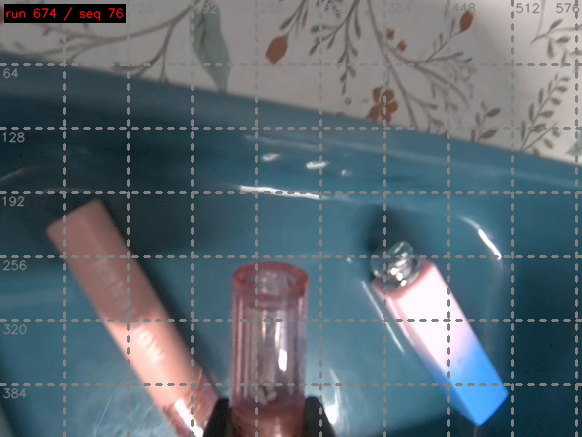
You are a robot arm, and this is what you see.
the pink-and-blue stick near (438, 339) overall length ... 3 inches
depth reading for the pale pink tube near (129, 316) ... 4 inches
